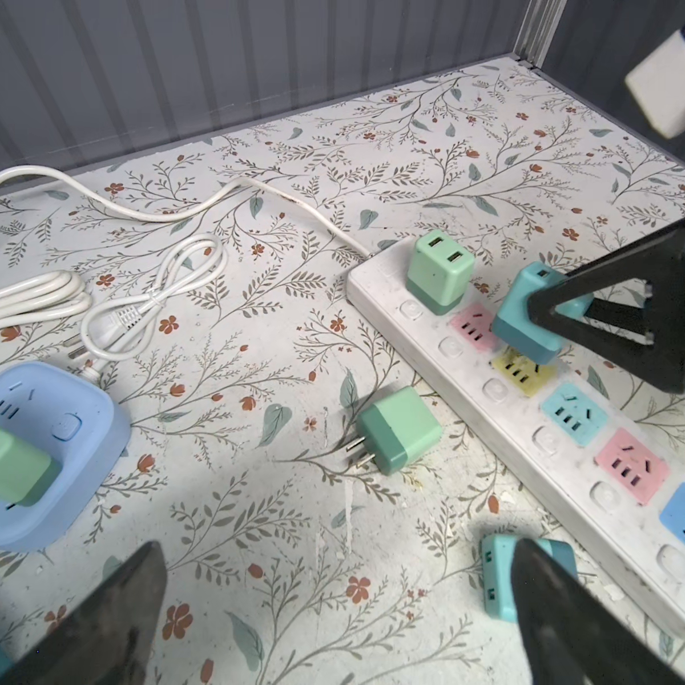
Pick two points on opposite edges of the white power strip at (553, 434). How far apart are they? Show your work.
Real size ~ 8.1 cm
Edge pixels: (516, 475), (595, 389)
Apparent size = sqrt((595 - 516)**2 + (475 - 389)**2) = 117 px
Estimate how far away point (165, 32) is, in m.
0.417
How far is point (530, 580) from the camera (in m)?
0.085
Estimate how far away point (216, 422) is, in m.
0.282
